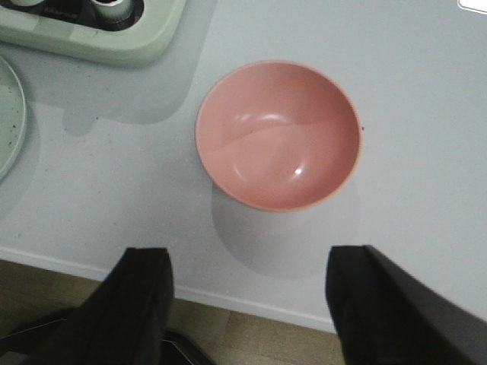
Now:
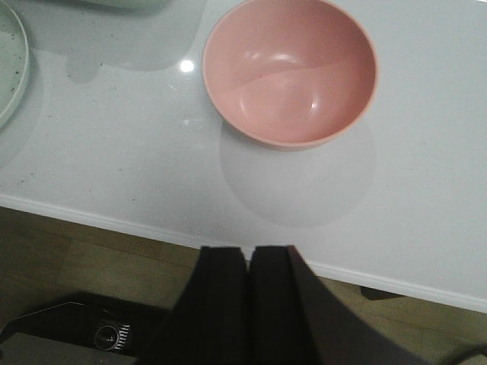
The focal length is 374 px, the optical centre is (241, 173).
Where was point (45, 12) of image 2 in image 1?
[42, 64]
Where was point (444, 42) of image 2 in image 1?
[424, 99]
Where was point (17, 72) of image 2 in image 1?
[14, 126]
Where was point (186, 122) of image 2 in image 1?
[178, 175]
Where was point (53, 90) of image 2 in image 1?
[50, 143]
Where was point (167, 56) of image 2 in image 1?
[161, 110]
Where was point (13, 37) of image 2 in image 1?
[10, 90]
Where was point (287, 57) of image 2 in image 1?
[276, 116]
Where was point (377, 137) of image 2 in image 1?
[360, 192]
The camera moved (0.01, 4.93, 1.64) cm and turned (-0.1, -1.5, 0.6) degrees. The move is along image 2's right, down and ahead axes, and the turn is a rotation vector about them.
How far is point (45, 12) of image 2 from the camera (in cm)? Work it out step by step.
In image 1: (42, 64)
Lens distortion: small
Without the rotation = (42, 64) rotated by (0.1, 1.5, -0.6) degrees = (53, 67)
Disparity in y = 67 - 12 = 55 px
Pixels from centre = 67 - 173 = -106 px
Depth = (focal length × move down - pixels from centre × move ahead) / disparity = (374 × 4.93 - (-106) × 1.64) / 55 = (1843.82 - (-173.84)) / 55 = 2017.66 / 55 = 36.7 cm
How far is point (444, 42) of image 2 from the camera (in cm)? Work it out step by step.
In image 1: (424, 99)
Lens distortion: small
Without the rotation = (424, 99) rotated by (0.1, 1.5, -0.6) degrees = (436, 95)
Disparity in y = 95 - 42 = 53 px
Pixels from centre = 95 - 173 = -78 px
Depth = (focal length × move down - pixels from centre × move ahead) / disparity = (374 × 4.93 - (-78) × 1.64) / 53 = (1843.82 - (-127.92)) / 53 = 1971.74 / 53 = 37.2 cm
